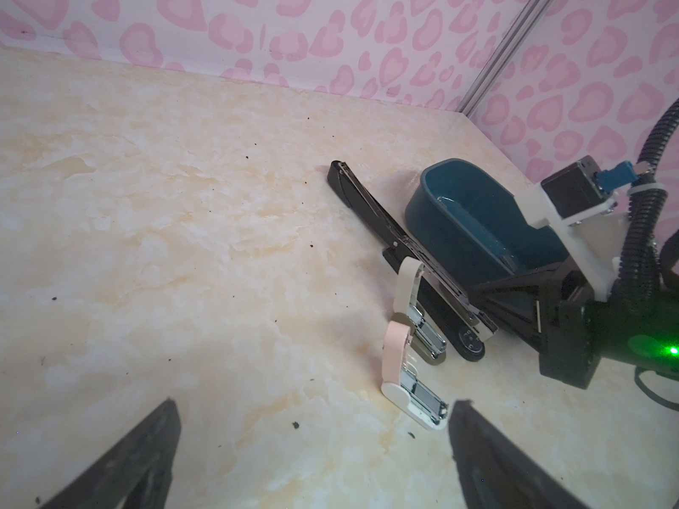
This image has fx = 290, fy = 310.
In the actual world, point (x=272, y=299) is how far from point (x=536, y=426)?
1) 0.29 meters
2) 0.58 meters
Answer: 1
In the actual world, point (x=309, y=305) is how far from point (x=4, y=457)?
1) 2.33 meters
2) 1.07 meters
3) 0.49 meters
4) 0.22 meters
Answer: 4
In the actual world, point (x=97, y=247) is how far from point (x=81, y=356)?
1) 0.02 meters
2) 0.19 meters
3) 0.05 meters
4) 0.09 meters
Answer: 4
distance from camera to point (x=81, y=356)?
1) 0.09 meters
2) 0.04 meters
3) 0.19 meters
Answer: 3
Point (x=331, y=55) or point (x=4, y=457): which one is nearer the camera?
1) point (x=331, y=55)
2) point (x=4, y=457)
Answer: 2
